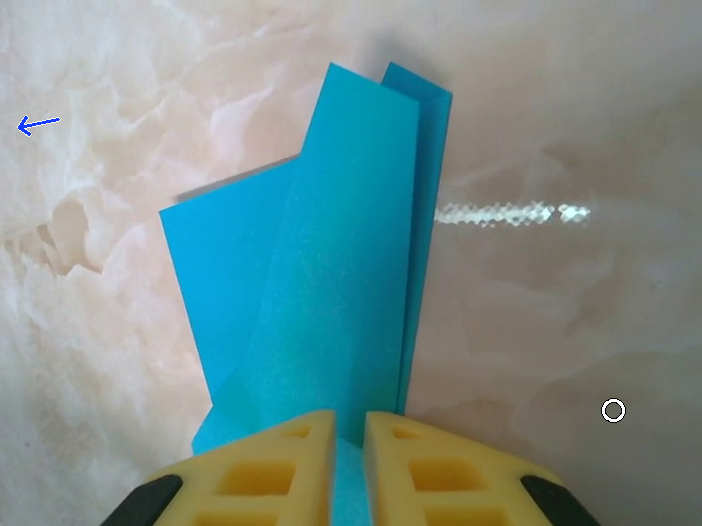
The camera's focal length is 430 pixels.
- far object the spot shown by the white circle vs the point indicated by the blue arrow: point indicated by the blue arrow
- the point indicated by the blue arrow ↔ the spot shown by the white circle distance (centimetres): 20
